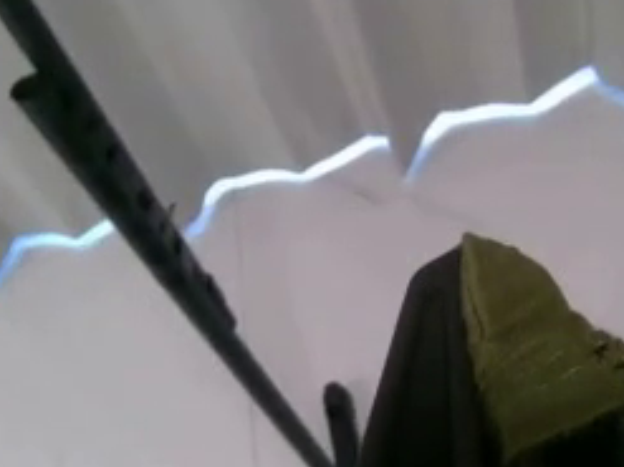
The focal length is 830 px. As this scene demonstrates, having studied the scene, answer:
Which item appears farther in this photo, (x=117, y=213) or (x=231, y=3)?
(x=231, y=3)

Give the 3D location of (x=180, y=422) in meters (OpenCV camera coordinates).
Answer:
(-0.188, 0.281, 1.214)

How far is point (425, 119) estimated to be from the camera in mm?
1394

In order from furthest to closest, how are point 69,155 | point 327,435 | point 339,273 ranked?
point 339,273 > point 327,435 > point 69,155

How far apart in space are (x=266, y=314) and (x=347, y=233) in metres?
0.190

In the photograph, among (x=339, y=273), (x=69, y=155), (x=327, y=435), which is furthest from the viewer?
(x=339, y=273)

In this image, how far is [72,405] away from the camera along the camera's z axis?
129.7cm

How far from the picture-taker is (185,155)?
1423 millimetres

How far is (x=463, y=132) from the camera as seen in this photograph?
1.424 meters

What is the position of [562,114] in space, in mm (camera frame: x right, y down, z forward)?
(433, -203, 1385)

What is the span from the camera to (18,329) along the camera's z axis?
4.703 ft

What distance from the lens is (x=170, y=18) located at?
125.6 cm

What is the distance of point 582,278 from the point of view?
3.802 feet

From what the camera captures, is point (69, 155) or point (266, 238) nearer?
point (69, 155)

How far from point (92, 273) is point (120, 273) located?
0.055 metres

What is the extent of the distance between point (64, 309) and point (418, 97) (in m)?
0.695

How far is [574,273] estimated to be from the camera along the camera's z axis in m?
1.163

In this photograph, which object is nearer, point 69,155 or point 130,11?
point 69,155

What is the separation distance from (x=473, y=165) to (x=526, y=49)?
20.5 cm

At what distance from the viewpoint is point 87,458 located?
1.224 metres

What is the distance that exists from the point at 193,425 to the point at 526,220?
1.954 ft

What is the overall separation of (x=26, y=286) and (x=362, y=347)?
0.647m

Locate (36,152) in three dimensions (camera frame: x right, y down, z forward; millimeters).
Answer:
(-432, -126, 1376)
